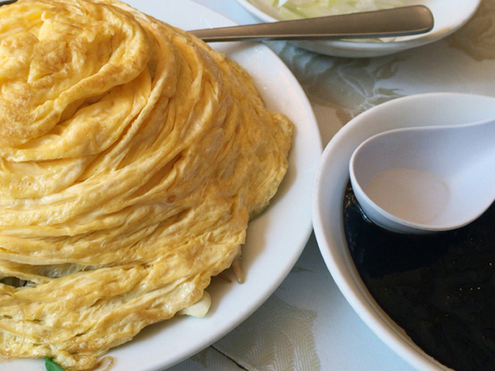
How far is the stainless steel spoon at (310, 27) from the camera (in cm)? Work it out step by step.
Opposite edges: (203, 41), (433, 16)
True size across the view ≈ 12.4 cm
Size in the image = √((433 - 203)² + (41 - 16)²) = 231 px
Focal length ≈ 650 px
Distance from the camera = focal length × true size / size in the image = 650 × 12.4 / 231 = 34.9 cm
